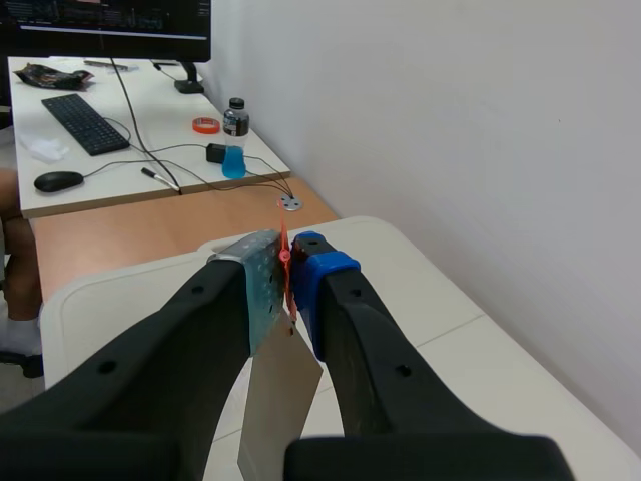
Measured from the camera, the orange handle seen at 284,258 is 12.7 cm away.
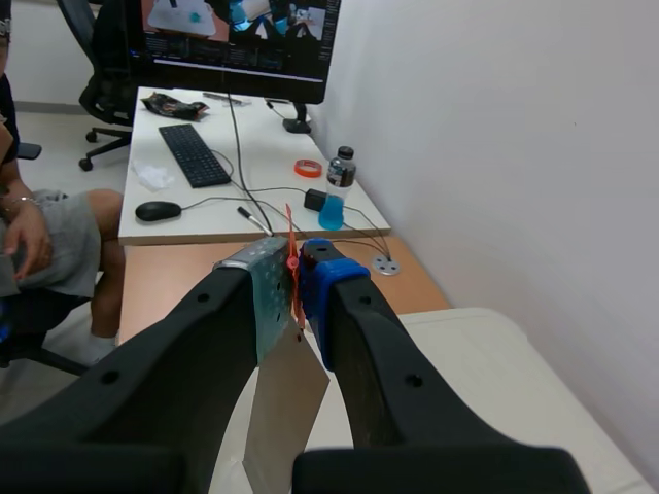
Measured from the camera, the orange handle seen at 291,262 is 12.7 cm away.
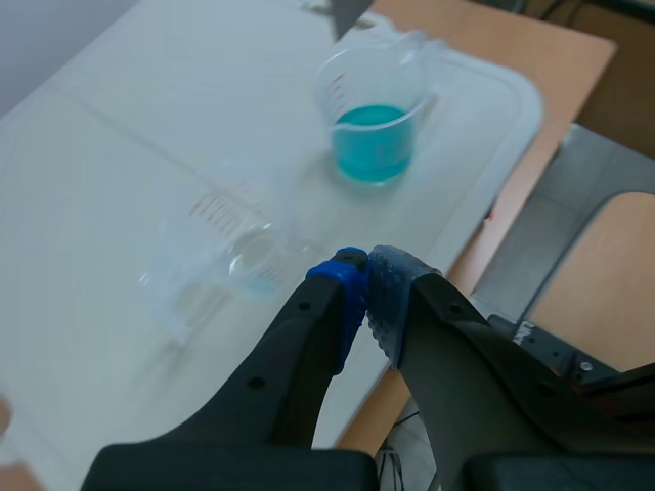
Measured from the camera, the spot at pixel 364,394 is 30.1 cm away.
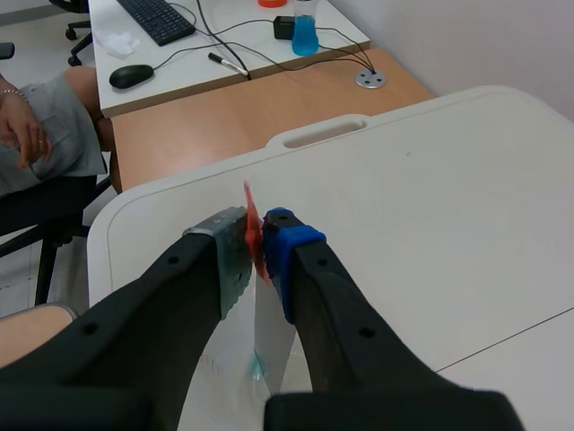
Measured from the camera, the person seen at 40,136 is 82.8 cm away.
